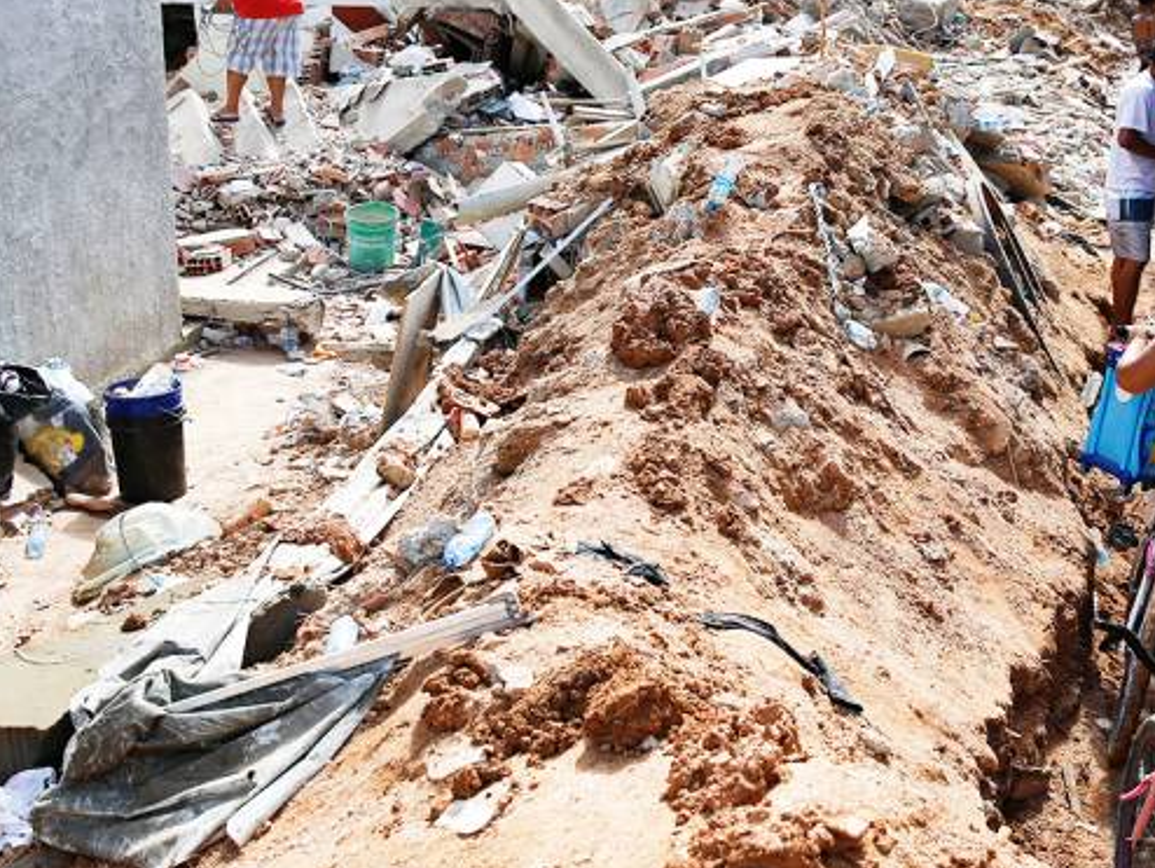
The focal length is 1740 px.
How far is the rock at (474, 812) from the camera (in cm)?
397.3
